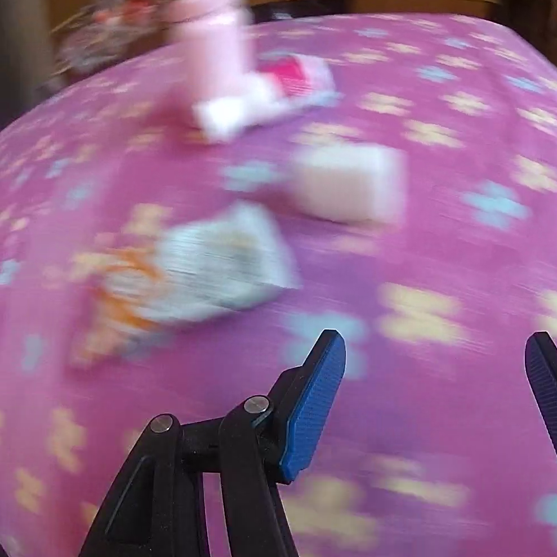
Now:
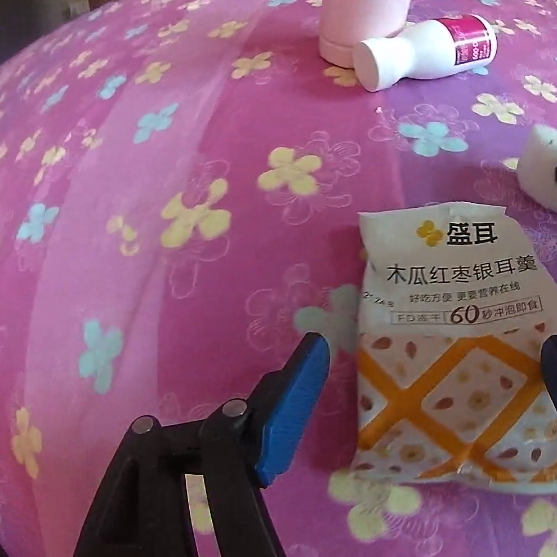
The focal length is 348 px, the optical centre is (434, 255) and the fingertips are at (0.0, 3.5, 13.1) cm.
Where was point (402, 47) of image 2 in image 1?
[232, 102]
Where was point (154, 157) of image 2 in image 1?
[74, 220]
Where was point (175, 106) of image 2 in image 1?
[94, 179]
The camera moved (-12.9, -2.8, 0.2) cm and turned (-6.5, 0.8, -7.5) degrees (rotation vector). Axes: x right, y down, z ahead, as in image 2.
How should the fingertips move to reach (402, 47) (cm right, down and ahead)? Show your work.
Match in image 1: (232, 102)
Lens distortion: too large to triangulate
Depth by eye ≈ 21.0 cm
Right of the camera ≈ -2.2 cm
Down from the camera ≈ -14.5 cm
From the fingertips = (right, down, depth) − fingertips = (-2.2, -14.5, 21.0) − (0.0, 3.5, 13.1) = (-2.2, -18.0, 7.9) cm
Between the fingers? no
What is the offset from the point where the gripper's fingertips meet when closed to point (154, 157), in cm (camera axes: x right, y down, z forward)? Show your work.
Match in image 1: (74, 220)
Lens distortion: too large to triangulate
Depth by eye ≈ 16.4 cm
Right of the camera ≈ -18.2 cm
Down from the camera ≈ -6.4 cm
From the fingertips = (right, down, depth) − fingertips = (-18.2, -6.4, 16.4) − (0.0, 3.5, 13.1) = (-18.2, -9.9, 3.3) cm
Between the fingers? no
